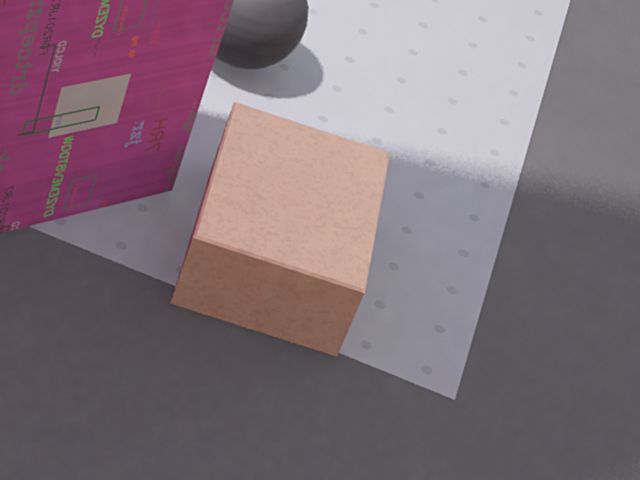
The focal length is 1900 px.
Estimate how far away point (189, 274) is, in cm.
55.4
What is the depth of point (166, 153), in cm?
58.5
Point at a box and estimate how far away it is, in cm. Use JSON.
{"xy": [284, 230], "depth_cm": 55.8}
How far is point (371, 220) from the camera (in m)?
0.573
